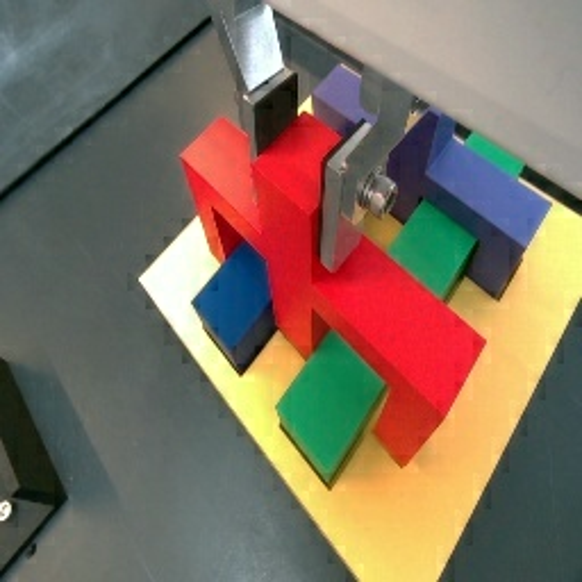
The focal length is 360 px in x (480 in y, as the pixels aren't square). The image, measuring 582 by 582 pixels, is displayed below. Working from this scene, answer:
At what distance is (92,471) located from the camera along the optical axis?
265 mm

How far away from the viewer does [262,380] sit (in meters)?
0.220

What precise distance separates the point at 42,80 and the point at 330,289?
0.411 m

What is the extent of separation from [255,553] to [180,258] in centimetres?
16.2

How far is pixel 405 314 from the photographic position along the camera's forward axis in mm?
147

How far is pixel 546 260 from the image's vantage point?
230 millimetres

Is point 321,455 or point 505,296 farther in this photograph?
point 505,296

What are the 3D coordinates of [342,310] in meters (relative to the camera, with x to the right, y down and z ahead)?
(0.024, 0.006, 0.150)

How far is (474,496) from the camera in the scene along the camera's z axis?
184mm

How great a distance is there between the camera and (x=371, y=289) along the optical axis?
0.153 metres

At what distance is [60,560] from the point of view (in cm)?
24.4

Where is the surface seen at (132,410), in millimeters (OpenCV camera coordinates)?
(-120, 71, 279)

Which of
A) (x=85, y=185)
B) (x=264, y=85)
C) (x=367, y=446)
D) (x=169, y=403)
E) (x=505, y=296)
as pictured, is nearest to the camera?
(x=264, y=85)

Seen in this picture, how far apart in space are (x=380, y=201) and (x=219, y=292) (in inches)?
4.86

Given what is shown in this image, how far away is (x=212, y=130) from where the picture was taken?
0.200m

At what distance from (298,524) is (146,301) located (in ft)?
0.621

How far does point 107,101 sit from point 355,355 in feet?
1.270

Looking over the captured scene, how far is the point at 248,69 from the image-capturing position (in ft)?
0.422

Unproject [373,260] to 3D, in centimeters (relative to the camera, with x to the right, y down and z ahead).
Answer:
(4.0, -1.0, 15.8)

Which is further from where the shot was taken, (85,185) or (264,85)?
(85,185)

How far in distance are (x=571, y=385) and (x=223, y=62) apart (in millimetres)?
421

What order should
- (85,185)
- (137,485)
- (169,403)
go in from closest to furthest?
(137,485)
(169,403)
(85,185)

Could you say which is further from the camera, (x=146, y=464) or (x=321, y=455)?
(x=146, y=464)
